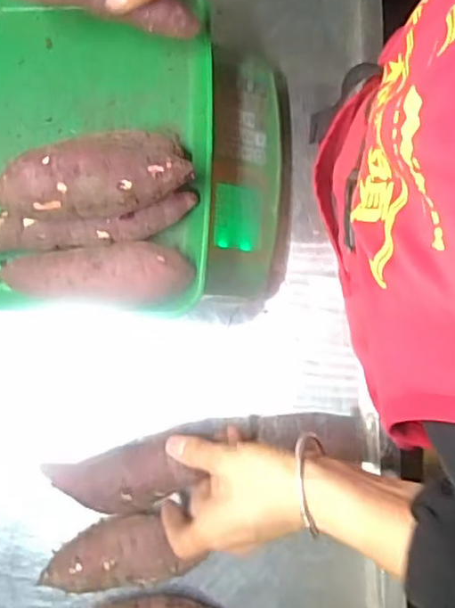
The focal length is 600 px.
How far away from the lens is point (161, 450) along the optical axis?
1.778 ft

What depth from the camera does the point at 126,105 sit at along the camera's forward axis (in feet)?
1.641

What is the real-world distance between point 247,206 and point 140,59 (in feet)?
0.541

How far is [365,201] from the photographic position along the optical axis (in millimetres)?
359

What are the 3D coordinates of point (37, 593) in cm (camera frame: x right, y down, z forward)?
(-16.3, 22.9, 59.3)

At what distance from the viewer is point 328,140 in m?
0.500

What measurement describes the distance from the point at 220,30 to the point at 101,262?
1.064ft

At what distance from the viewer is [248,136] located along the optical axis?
55.0 cm

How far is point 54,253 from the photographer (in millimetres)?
463

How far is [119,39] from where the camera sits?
1.628ft

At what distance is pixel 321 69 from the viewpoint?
2.105 ft

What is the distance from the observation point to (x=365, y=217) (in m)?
0.350

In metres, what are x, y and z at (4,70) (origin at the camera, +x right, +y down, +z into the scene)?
(-0.198, -0.207, 0.493)

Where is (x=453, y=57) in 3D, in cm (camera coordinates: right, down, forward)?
(9.0, -9.9, 22.5)
